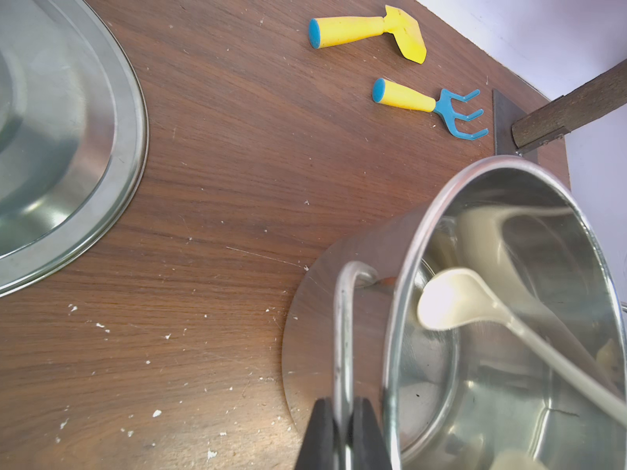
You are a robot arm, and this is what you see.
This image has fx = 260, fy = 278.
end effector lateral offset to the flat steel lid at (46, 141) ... 8.6 inches left
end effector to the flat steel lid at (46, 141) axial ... 5.8 inches
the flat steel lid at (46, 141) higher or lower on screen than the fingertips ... higher
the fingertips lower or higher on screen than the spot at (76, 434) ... higher
